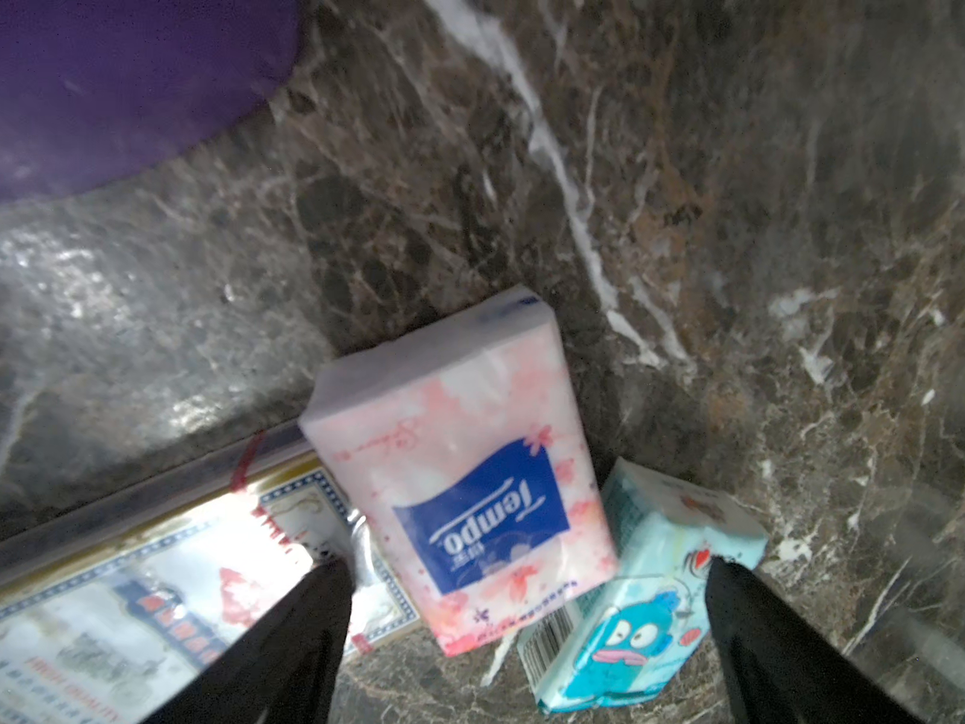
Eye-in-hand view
Suppose the picture is reflected across a vertical line. Would the teal pack at 602,654 then sit to the right or left of the pink-and-white Tempo pack at 441,418?
Answer:
left
Dragging both straight at the camera, does the pink-and-white Tempo pack at 441,418 reach it before the teal pack at 602,654?
Answer:
yes
Suppose a caption reads 'the pink-and-white Tempo pack at 441,418 appears on the right side of the teal pack at 602,654'. Is the caption in error?
Answer:
yes
